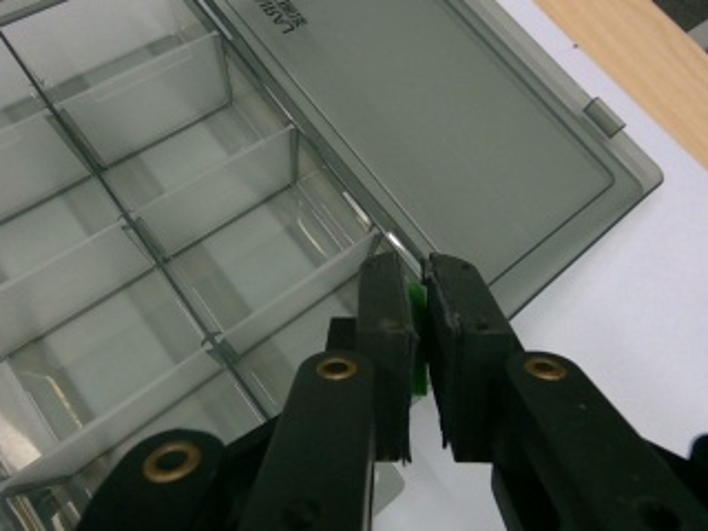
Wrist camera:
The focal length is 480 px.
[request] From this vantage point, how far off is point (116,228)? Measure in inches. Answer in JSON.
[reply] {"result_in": 5.9}
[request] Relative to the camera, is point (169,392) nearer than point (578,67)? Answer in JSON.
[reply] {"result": true}
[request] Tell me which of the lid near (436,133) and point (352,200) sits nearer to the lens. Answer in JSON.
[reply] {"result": "point (352,200)"}
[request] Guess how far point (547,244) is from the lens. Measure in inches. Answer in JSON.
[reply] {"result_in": 8.2}
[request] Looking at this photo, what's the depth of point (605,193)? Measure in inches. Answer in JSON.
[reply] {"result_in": 8.7}
